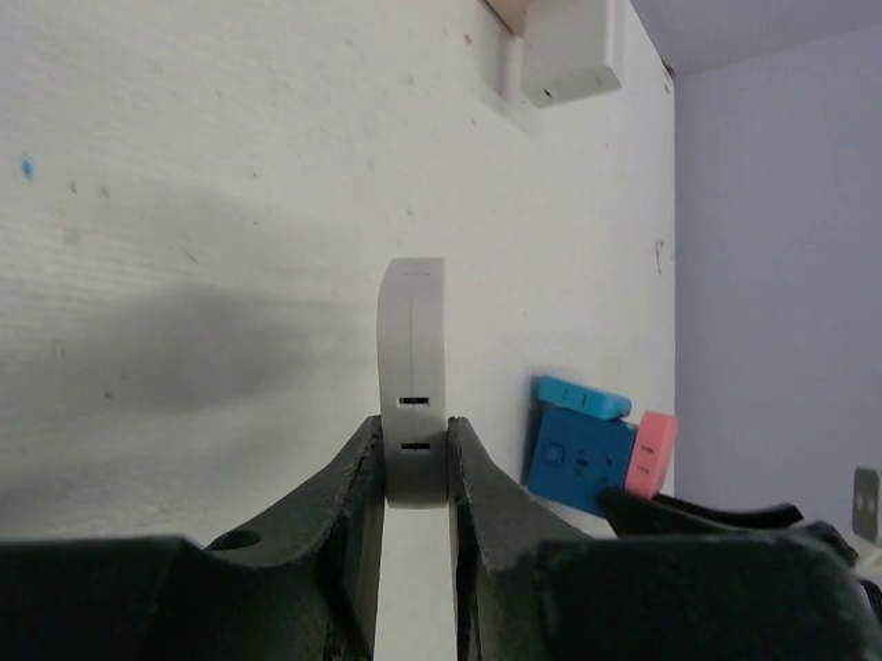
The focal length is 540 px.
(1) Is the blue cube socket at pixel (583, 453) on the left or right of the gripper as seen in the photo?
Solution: right
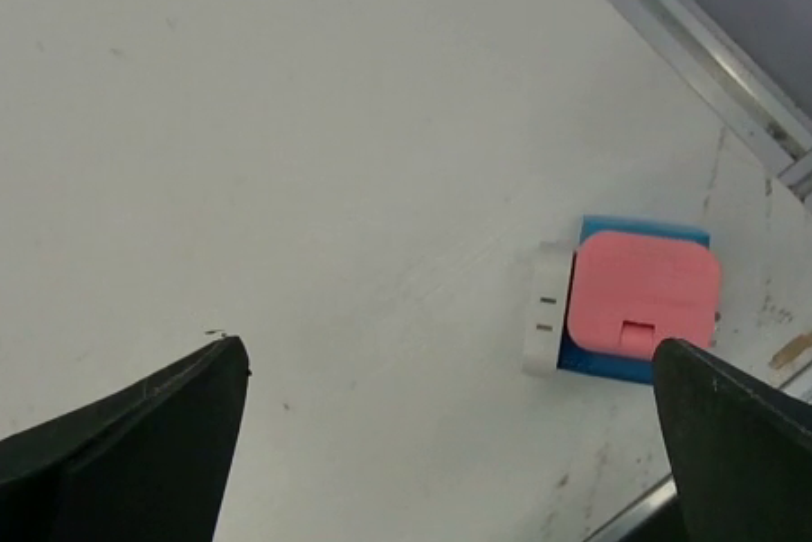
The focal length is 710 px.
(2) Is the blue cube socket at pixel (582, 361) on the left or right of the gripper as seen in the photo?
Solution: right
